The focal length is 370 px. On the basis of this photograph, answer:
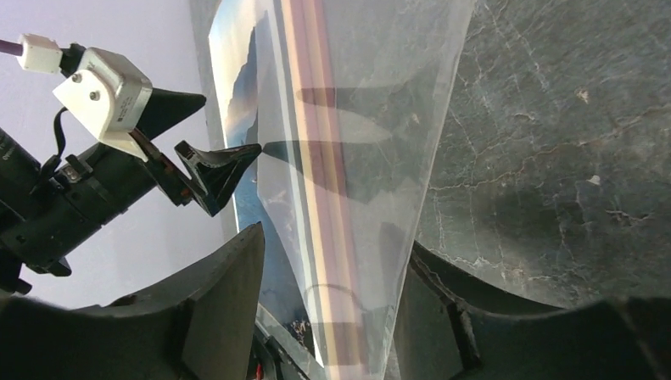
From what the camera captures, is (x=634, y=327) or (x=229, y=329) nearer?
(x=634, y=327)

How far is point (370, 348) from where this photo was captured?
0.235m

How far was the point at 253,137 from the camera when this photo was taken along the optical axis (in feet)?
1.357

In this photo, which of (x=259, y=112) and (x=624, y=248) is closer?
(x=624, y=248)

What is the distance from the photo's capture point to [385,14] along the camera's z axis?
17.9cm

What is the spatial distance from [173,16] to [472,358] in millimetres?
903

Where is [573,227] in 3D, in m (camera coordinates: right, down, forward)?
(0.073, 0.011, 0.113)

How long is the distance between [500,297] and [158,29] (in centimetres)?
88.0

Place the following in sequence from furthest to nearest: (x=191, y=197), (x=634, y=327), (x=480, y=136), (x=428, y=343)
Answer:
(x=191, y=197) > (x=480, y=136) > (x=428, y=343) > (x=634, y=327)

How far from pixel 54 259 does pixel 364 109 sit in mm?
271

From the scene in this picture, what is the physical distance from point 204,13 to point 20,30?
0.365m

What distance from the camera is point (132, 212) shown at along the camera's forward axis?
744mm

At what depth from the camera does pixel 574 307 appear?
117mm

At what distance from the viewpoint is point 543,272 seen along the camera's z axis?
0.124 metres

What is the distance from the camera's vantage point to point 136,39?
746mm

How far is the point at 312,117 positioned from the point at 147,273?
67.8cm

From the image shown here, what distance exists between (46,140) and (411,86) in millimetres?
776

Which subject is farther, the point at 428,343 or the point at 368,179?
the point at 368,179

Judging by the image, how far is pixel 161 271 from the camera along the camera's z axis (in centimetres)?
77.0

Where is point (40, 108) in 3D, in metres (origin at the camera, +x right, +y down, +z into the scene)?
(-0.559, -0.155, 0.673)

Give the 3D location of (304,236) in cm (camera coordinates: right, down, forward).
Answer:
(-2.4, 3.7, 29.0)

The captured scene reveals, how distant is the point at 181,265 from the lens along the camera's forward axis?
78.9 cm

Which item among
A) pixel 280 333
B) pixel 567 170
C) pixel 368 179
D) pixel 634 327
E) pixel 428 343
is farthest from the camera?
pixel 280 333
